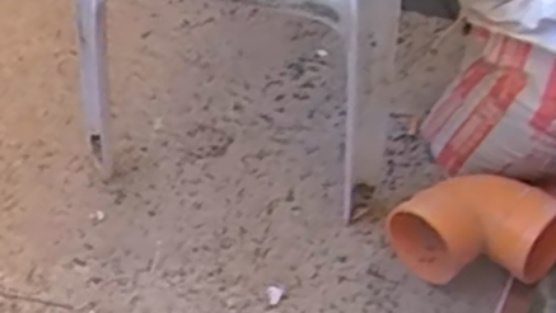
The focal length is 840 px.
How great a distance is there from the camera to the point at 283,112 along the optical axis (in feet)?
4.329

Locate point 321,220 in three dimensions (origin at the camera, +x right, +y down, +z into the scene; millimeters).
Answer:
(61, 91, 1203)

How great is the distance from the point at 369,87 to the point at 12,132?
56.7cm

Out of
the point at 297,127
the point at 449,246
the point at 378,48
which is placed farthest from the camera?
the point at 297,127

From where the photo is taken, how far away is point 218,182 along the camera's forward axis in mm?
1246

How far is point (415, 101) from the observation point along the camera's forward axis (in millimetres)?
1359

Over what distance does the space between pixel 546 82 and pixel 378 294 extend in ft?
1.152

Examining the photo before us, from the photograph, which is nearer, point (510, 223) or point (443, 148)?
point (510, 223)

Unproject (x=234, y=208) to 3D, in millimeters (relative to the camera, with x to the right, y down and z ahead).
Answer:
(-63, 75, 1228)

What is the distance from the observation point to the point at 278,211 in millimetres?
1214

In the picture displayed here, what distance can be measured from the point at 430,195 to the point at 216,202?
0.315 metres

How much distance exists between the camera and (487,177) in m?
1.137

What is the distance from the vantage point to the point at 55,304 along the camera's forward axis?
44.15 inches

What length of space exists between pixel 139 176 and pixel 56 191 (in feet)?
0.398

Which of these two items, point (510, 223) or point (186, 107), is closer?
point (510, 223)

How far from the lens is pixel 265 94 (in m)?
1.358

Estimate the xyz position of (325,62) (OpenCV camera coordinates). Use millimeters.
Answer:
(77, -153, 1379)

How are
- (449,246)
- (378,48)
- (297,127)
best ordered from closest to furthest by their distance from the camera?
(378,48) → (449,246) → (297,127)

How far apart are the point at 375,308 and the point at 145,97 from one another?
1.600 feet

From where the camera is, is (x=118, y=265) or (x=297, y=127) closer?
(x=118, y=265)

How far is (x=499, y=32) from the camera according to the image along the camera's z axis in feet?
3.403

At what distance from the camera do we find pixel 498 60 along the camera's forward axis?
1.076 meters

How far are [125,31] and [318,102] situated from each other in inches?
14.06
